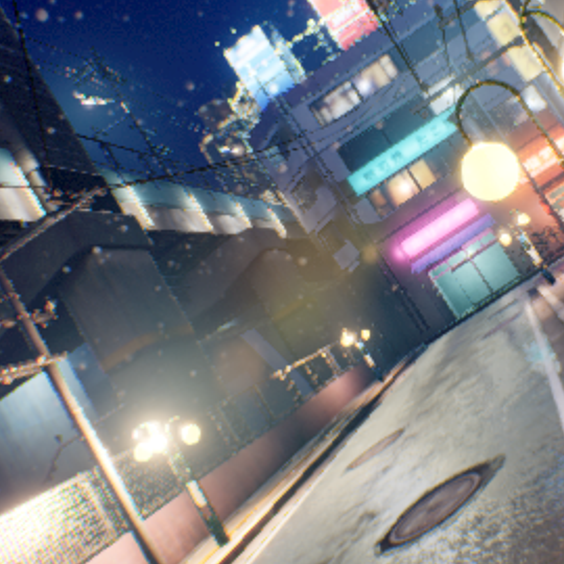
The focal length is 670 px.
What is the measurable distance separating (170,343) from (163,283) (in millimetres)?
2495

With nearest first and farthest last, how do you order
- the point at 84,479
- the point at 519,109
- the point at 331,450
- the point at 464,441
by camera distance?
the point at 464,441 < the point at 84,479 < the point at 331,450 < the point at 519,109

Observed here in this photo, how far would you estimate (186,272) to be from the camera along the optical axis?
35.2 metres

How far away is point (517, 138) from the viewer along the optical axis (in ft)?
109

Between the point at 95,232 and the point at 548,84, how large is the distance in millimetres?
16024

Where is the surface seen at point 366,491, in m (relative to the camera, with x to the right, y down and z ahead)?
(1.25, 2.83, 9.53)

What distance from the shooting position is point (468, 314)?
32911 millimetres

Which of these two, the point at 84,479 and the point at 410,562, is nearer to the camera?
the point at 410,562

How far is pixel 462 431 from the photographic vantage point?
8.99 m

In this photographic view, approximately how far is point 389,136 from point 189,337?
62.7 ft

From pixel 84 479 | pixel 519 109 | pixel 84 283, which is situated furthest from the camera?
pixel 519 109

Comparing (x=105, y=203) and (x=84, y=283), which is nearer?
(x=84, y=283)

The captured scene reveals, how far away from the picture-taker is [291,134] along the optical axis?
1473 inches

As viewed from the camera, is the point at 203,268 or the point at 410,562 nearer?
the point at 410,562

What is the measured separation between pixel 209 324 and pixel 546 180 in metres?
18.7

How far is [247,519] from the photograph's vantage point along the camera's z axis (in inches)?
524

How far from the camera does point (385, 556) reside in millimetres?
6270

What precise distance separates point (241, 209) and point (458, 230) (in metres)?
11.6

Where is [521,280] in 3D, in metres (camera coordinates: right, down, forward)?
(12.02, -0.05, 31.96)

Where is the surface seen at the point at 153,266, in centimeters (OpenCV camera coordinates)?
(-383, -65, 2284)

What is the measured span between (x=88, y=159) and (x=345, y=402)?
40.2 ft

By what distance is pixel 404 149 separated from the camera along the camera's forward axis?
116 ft

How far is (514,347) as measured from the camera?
42.6ft
